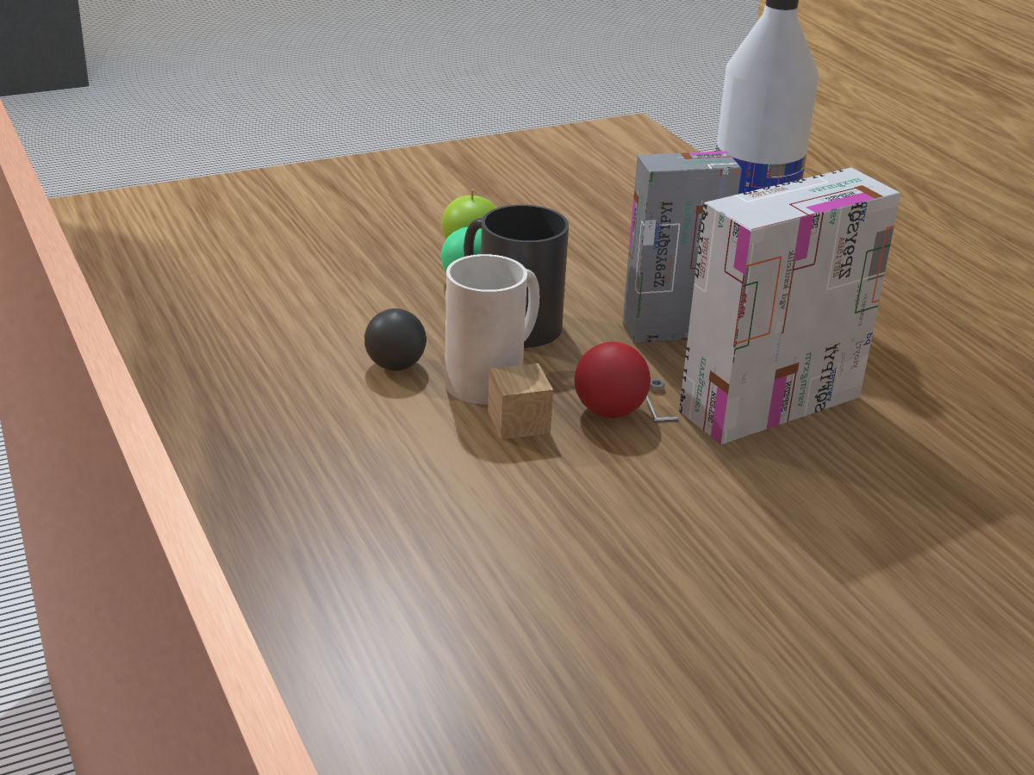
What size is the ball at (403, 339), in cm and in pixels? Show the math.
Physical span ~ 5.5 cm
Endpoints: (364, 339), (426, 339)
Span in the image = 426 - 364 = 62 px
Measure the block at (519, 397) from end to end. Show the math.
Physical span ~ 6.1 cm
Endpoints: (516, 366), (524, 435)
Span in the image = sqrt((524 - 516)**2 + (435 - 366)**2) = 69 px
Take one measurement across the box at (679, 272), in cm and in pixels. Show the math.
Physical span ~ 18.3 cm
Endpoints: (673, 339), (690, 152)
Span in the image = sqrt((690 - 673)**2 + (339 - 152)**2) = 188 px
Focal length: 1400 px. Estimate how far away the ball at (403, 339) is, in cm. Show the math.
Distance = focal length * physical span / span in the image = 1400 * 5.5 / 62 = 124.2 cm
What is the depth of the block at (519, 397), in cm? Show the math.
Distance = focal length * physical span / span in the image = 1400 * 6.1 / 69 = 123.8 cm
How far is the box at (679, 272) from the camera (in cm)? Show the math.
Distance = focal length * physical span / span in the image = 1400 * 18.3 / 188 = 136.3 cm
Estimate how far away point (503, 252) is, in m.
1.288
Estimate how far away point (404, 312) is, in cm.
127.2
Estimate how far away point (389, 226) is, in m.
1.548
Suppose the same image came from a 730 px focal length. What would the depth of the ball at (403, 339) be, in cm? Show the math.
Distance = focal length * physical span / span in the image = 730 * 5.5 / 62 = 64.8 cm
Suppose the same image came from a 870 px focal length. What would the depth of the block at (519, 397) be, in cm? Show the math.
Distance = focal length * physical span / span in the image = 870 * 6.1 / 69 = 76.9 cm
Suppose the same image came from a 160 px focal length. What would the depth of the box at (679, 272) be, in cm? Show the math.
Distance = focal length * physical span / span in the image = 160 * 18.3 / 188 = 15.6 cm
